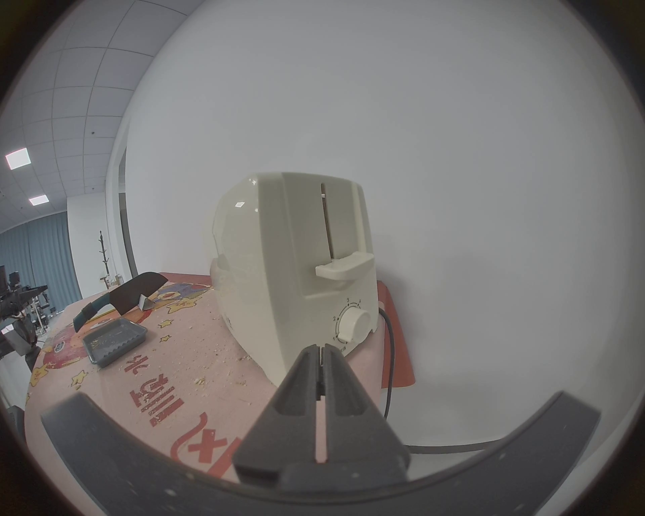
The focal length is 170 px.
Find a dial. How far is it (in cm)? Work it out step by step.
Pixel: (351, 325)
Endpoints: (346, 343), (362, 309)
Apparent span = √((362 − 346)² + (343 − 309)²) = 38 px
True span ≈ 2.9 cm
Distance from the camera = focal length × true span ÷ apparent span = 170 × 2.9 ÷ 38 = 13.0 cm
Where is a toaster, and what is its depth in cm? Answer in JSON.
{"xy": [289, 268], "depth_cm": 10.7}
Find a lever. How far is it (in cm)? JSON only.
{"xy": [345, 264], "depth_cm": 12.2}
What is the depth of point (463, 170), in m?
0.229
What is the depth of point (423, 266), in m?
0.301
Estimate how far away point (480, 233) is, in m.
0.241
